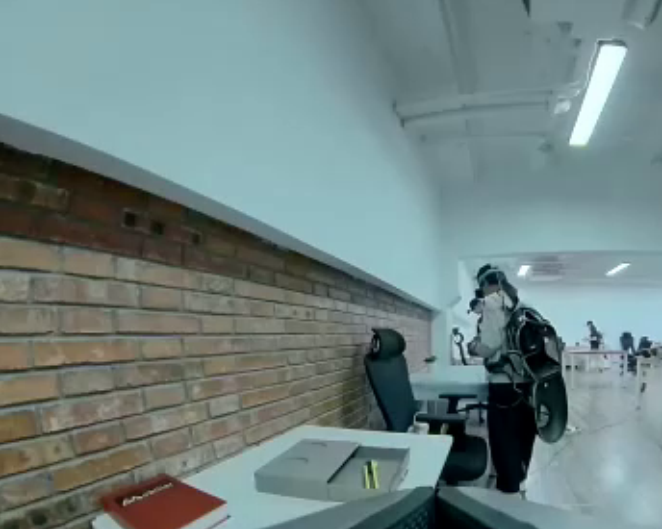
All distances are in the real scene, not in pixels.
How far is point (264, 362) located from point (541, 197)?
3284 millimetres

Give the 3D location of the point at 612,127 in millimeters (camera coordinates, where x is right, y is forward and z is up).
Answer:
(2530, 2004, 1594)

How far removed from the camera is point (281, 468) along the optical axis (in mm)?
562

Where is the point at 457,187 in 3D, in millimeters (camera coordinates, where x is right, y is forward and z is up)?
(1431, 3327, 983)

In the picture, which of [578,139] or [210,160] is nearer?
[210,160]

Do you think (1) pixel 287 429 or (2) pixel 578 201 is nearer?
(1) pixel 287 429

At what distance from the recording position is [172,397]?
663mm

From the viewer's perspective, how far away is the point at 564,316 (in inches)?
141.80

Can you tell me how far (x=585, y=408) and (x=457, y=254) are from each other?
8.896 feet

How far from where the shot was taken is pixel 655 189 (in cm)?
202.5

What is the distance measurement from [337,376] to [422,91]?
215.8cm

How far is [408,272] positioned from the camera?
2.040 meters

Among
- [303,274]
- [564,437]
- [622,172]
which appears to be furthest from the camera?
[622,172]

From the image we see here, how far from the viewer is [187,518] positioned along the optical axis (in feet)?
1.281

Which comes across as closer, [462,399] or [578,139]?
[462,399]

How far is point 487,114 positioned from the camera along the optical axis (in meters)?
1.932

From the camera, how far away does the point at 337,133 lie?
1.303m

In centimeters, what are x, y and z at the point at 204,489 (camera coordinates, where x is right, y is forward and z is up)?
(-33.2, 55.7, -48.2)

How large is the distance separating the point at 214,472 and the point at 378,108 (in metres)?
1.933

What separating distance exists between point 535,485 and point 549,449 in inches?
28.25

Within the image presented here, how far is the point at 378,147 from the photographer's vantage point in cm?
172.8

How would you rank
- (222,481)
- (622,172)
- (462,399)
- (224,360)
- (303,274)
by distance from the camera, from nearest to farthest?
(222,481) < (224,360) < (303,274) < (462,399) < (622,172)

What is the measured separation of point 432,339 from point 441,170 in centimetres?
195.2
